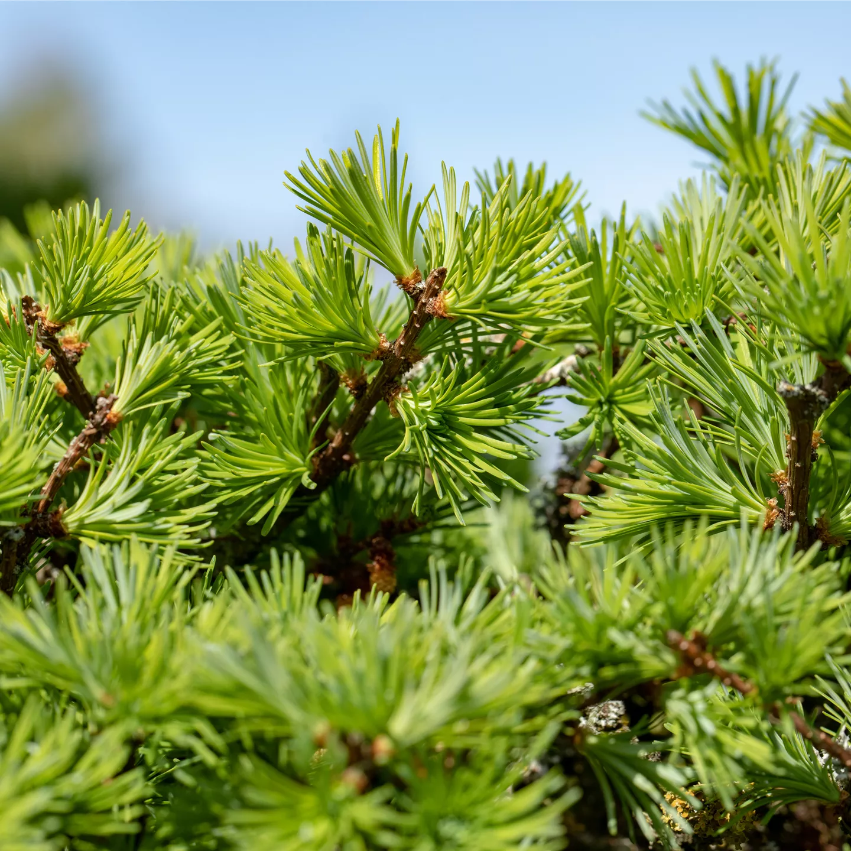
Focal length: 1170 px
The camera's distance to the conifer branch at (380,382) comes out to 7.1 inches.
